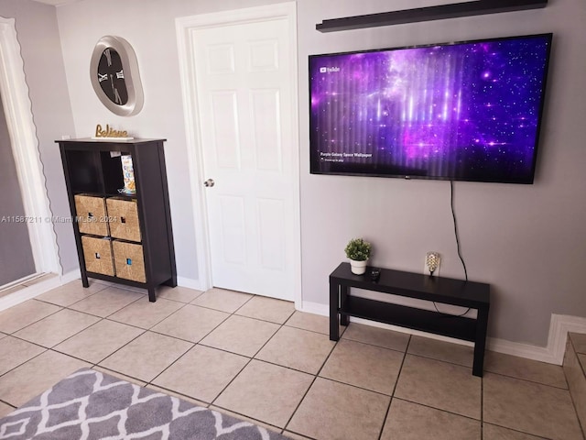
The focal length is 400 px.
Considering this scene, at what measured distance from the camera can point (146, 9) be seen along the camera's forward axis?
116 inches

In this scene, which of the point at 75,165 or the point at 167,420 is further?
the point at 75,165

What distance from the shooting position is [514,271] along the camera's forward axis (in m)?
2.30

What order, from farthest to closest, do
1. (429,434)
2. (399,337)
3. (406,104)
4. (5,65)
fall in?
(5,65) > (399,337) > (406,104) > (429,434)

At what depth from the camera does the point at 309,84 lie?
247 cm

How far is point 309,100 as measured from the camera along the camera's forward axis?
2494 millimetres

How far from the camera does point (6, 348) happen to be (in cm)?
260

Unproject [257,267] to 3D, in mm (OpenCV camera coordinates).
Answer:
(-285, 382, 3207)

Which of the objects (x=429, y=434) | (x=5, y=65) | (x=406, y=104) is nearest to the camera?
(x=429, y=434)

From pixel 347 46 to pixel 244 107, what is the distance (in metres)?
0.88

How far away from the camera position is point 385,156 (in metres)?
2.36

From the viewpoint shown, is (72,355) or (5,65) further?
(5,65)

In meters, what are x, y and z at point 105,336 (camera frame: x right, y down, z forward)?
(-1.28, 0.80, 2.71)

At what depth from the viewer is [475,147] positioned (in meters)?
2.12

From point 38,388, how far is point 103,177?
5.38 feet

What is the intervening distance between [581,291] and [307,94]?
196 cm

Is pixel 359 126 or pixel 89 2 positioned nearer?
pixel 359 126

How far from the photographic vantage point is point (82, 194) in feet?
10.9

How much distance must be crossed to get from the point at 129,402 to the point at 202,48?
2395mm

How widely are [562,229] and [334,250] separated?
134 centimetres

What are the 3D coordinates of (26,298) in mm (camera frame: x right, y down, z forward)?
(-2205, 647, 3271)

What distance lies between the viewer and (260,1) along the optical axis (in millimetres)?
2586

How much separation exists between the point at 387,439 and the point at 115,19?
11.1 feet
